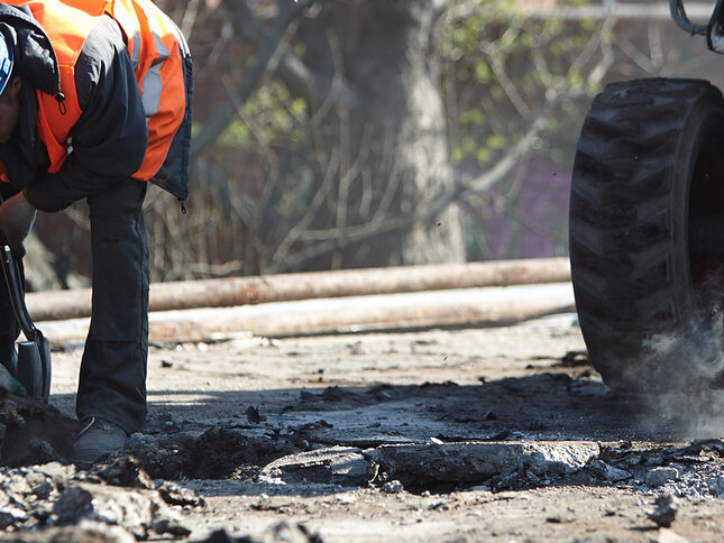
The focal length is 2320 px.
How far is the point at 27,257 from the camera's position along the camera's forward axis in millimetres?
15917

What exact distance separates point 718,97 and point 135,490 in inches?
156

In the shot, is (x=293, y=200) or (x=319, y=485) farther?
(x=293, y=200)

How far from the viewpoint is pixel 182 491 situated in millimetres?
6224

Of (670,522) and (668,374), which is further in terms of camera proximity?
(668,374)

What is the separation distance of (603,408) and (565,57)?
18.1m

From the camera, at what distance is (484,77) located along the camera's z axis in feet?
83.1

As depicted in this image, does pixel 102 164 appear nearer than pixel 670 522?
No

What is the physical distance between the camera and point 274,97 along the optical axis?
22.6 metres

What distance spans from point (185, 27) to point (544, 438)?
38.5ft

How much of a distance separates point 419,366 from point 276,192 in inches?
345

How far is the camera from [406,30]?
21434 millimetres

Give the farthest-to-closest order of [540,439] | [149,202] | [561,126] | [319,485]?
[561,126], [149,202], [540,439], [319,485]

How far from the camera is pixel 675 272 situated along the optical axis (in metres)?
8.41

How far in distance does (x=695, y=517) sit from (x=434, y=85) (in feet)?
54.3

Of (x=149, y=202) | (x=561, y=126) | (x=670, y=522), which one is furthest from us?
(x=561, y=126)

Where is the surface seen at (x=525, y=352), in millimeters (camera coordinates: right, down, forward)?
(959, 476, 13556)

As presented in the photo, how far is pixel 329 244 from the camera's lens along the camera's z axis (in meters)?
20.7

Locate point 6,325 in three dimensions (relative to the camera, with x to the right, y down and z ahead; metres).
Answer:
(-1.30, 0.20, 8.50)

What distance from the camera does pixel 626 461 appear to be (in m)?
7.08

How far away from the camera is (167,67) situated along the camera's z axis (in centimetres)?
808

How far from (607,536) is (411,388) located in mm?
5121

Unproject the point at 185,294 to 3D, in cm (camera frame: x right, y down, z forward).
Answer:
(-107, 14, 1413)
